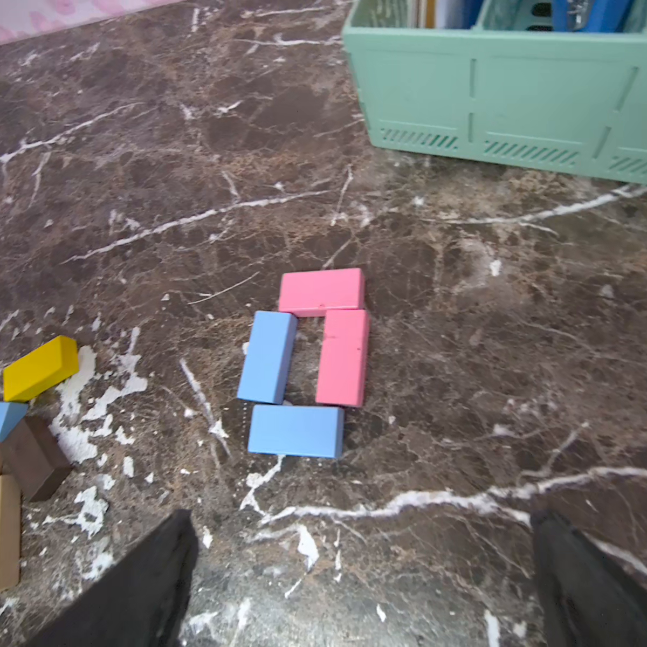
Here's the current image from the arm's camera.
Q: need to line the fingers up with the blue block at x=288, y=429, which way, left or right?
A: left
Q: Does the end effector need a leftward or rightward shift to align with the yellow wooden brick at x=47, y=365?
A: left
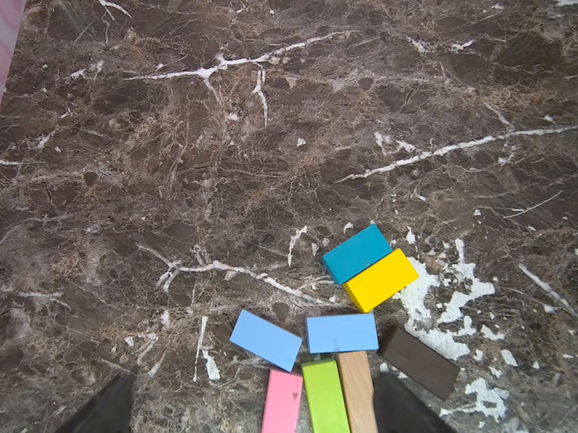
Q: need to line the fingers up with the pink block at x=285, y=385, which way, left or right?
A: right
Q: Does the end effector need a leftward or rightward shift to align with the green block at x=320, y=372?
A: right
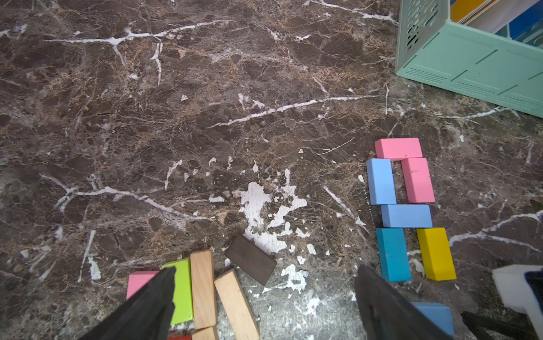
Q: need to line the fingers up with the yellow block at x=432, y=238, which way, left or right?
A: right
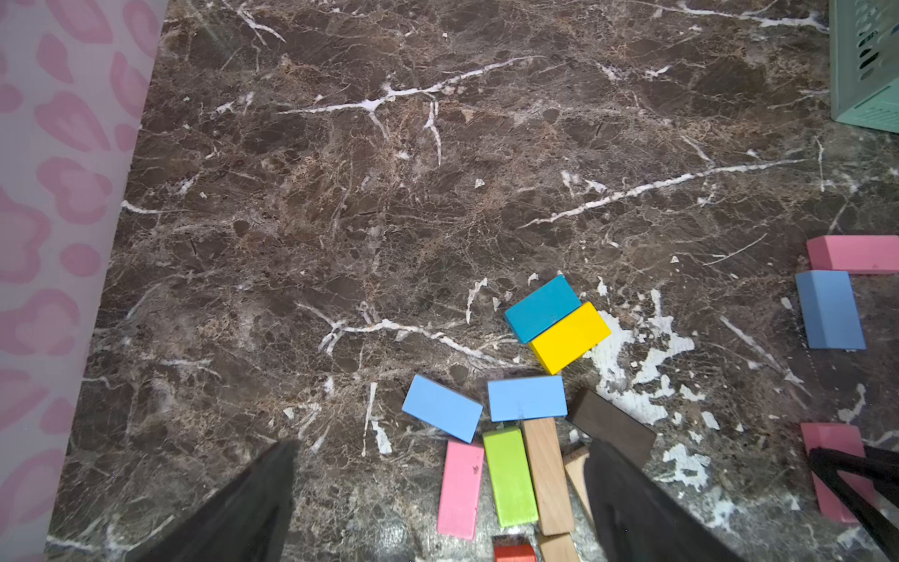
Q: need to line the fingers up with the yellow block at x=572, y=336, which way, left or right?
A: right
